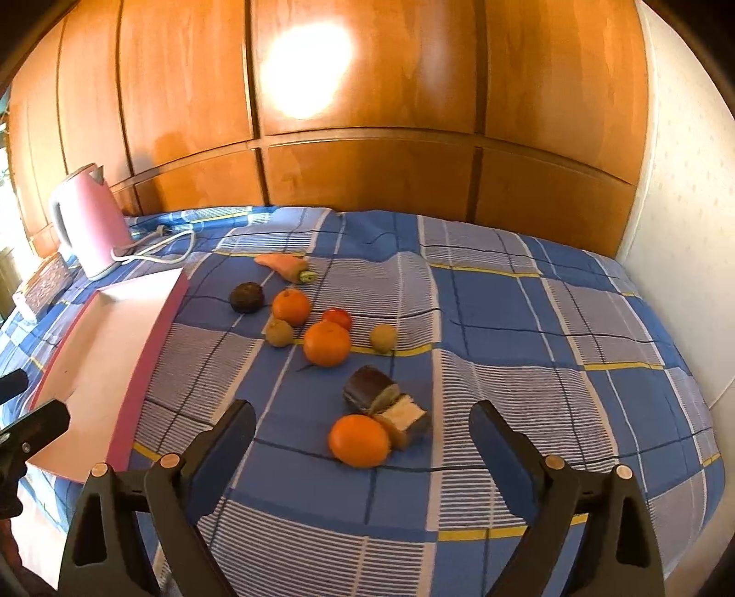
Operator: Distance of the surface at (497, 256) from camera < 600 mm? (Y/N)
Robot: Y
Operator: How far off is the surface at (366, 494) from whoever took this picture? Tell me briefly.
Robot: Close to 157 mm.
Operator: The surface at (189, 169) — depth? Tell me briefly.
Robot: Depth: 450 mm.
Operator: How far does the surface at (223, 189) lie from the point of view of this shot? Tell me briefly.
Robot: About 482 mm.
